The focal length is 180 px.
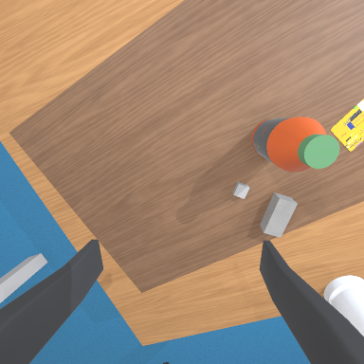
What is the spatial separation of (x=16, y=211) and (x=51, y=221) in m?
0.209

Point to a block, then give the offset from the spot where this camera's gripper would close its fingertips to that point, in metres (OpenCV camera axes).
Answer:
(241, 190), offset (0.105, -0.032, 0.198)

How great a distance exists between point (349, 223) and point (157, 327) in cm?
49.6

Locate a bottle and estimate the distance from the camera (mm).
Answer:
[294, 143], 171 mm

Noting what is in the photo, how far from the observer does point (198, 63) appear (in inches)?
10.88

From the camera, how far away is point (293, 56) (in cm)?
25.2

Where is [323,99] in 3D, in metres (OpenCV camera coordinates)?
(0.220, -0.127, 0.262)

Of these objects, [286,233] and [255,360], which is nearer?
[286,233]

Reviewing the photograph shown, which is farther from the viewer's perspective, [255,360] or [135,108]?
[255,360]

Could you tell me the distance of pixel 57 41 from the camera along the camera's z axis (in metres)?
0.300

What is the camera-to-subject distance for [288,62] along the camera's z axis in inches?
10.05

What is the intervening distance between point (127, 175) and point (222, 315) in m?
0.391

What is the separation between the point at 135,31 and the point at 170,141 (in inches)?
6.43

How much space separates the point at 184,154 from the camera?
0.323 m

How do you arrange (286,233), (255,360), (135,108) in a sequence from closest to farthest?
(135,108) < (286,233) < (255,360)

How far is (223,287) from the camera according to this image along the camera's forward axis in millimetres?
403

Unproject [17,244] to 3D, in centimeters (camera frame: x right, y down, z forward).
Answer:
(-102.4, 39.0, 128.2)

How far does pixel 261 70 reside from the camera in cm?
26.5

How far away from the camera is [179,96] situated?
0.969 feet
